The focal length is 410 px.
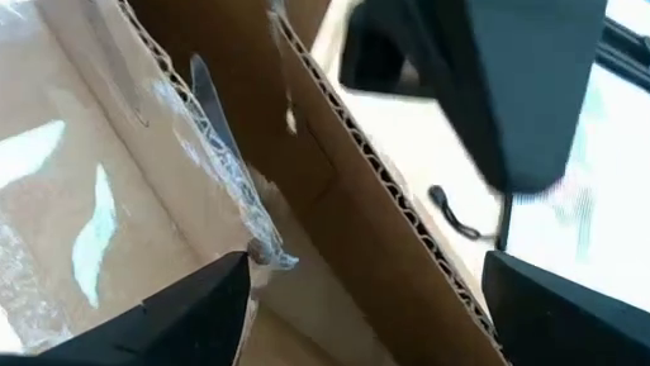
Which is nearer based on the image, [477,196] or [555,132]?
[555,132]

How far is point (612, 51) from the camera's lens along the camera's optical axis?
49.8 centimetres

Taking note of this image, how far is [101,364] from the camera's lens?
51 millimetres

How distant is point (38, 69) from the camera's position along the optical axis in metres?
0.285

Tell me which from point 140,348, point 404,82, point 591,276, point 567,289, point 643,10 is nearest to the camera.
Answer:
point 140,348

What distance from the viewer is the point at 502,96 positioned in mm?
86

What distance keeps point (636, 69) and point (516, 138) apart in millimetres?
552

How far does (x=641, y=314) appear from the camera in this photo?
0.069 m

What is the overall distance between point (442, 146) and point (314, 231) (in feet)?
0.532

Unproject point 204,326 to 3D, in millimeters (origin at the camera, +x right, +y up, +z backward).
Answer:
(-22, -27, -76)

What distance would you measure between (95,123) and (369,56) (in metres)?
0.207

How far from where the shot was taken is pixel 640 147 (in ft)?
1.461

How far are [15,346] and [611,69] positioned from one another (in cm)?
61.7

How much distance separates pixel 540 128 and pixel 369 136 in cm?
26.6

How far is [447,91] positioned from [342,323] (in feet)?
0.714

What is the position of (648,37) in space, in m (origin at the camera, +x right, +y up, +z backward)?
(0.417, 0.188, -0.527)

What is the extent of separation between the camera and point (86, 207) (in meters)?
0.261

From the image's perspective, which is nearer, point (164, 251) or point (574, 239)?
point (164, 251)

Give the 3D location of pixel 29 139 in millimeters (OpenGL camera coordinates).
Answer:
(-190, 28, -266)

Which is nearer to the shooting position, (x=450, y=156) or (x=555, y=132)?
(x=555, y=132)

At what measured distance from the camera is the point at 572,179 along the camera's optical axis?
39.5 centimetres

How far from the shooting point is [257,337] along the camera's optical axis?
260mm

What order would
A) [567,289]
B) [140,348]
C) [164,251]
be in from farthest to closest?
1. [164,251]
2. [567,289]
3. [140,348]
